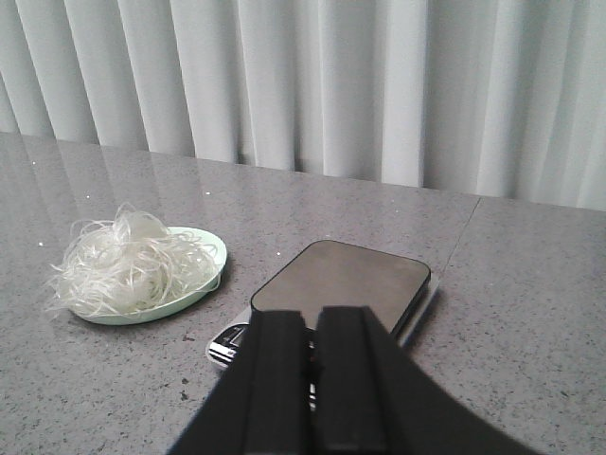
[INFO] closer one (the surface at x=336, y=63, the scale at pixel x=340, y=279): scale at pixel x=340, y=279
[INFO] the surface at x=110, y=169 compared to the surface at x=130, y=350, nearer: surface at x=130, y=350
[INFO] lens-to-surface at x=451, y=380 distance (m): 0.364
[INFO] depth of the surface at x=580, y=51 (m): 0.586
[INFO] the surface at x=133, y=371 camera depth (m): 0.381
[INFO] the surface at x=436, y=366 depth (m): 0.380
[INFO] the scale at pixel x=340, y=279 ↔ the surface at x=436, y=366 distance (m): 0.124
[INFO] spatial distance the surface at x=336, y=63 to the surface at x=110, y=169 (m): 0.472
